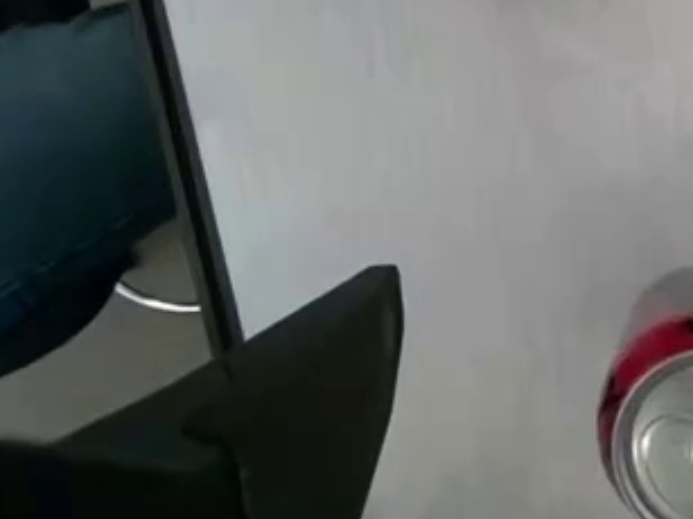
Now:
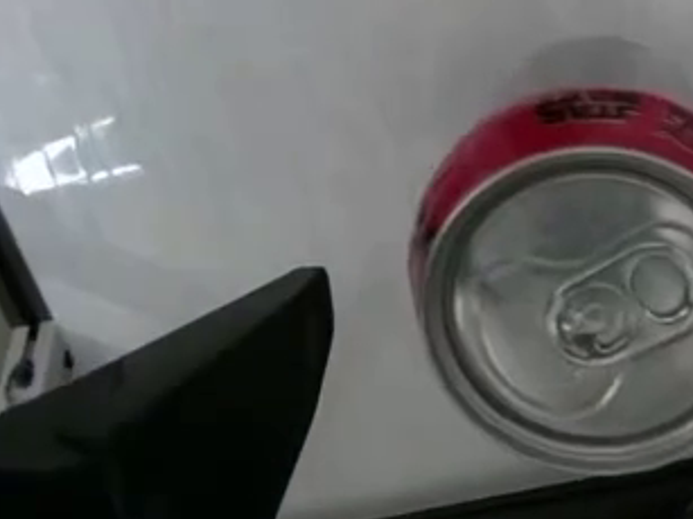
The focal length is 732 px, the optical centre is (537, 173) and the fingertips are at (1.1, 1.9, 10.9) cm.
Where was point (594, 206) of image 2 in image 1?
out of view
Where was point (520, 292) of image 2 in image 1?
[674, 435]
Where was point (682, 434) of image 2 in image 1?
out of view
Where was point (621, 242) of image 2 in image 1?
out of view
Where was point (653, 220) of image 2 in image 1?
out of view
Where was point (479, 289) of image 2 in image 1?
[648, 433]
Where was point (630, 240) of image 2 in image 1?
out of view
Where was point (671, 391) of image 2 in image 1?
out of view
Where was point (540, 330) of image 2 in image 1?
[686, 460]
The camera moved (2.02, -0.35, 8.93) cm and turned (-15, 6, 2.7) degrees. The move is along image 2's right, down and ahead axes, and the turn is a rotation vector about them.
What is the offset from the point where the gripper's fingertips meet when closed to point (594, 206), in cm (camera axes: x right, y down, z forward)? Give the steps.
Same point in image 1: out of view, so can't triangulate
Estimated depth ≈ 11.8 cm
Right of the camera = (x - centre x) * depth / focal length = (594 - 537) * 11.8 / 732 = 0.9 cm
Down from the camera = (y - centre y) * depth / focal length = (206 - 173) * 11.8 / 732 = 0.5 cm
From the fingertips = (right, down, depth) - fingertips = (0.9, 0.5, 11.8) - (1.1, 1.9, 10.9) = (-0.2, -1.4, 0.9) cm
Between the fingers? maybe
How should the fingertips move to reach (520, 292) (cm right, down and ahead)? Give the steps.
Same point in image 1: (674, 435)
Lens distortion: small
Without the rotation = (674, 435) rotated by (15, -6, -2.7) degrees = (597, 226)
Shift in x = 597 - 520 = 77 px
Pixels from centre = 597 - 537 = 60 px
Depth = (focal length * move right - pixels from centre * move ahead) / shift = (732 * 2.02 - 60 * 8.93) / 77 = (1478.64 - 535.8) / 77 = 942.84 / 77 = 12.2 cm
Right of the camera = (x - centre x) * depth / focal length = (520 - 537) * 12.2 / 732 = -0.3 cm
Down from the camera = (y - centre y) * depth / focal length = (292 - 173) * 12.2 / 732 = 2.0 cm
From the fingertips = (right, down, depth) - fingertips = (-0.3, 2.0, 12.2) - (1.1, 1.9, 10.9) = (-1.4, 0.1, 1.3) cm
Between the fingers? maybe
